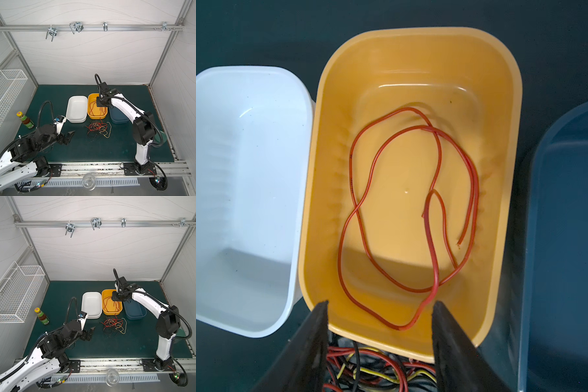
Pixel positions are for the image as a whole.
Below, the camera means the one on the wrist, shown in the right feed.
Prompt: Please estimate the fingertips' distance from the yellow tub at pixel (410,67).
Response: approximately 205 mm

